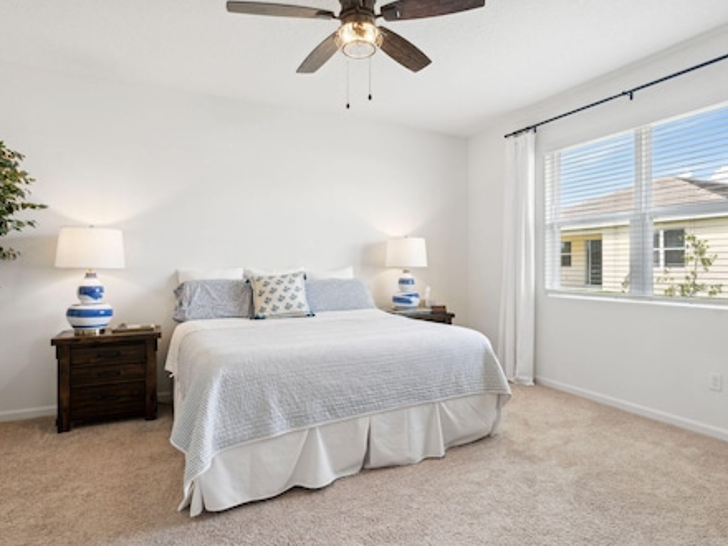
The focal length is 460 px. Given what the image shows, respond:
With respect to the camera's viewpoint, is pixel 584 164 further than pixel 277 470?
Yes

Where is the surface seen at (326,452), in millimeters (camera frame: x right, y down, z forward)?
(-179, 899, 2324)

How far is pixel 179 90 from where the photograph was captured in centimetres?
380

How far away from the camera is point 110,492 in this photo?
2.29 meters

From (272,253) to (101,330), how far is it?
1445 millimetres

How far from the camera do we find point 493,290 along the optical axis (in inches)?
184

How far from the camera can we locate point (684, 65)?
9.48 feet

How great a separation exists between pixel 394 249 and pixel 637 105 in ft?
7.56

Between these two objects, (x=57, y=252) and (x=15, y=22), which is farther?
(x=57, y=252)

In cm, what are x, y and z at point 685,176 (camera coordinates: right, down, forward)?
(221, -66, 298)

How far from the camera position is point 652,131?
10.4ft

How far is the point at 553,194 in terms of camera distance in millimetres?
4032

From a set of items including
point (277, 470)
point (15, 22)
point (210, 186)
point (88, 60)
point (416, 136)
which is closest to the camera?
point (277, 470)

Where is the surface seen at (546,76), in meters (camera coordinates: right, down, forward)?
(1.42, -1.52, 3.41)

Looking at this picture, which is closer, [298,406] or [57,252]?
[298,406]

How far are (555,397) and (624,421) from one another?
617 mm

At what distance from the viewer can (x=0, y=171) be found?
2957mm

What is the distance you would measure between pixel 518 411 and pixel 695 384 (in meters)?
1.16

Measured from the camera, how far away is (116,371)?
326cm

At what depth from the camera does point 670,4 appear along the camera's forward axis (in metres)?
2.39

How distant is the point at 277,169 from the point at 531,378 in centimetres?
301

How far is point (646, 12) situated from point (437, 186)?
264cm

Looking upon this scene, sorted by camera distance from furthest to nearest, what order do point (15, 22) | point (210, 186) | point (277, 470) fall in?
point (210, 186) > point (15, 22) > point (277, 470)
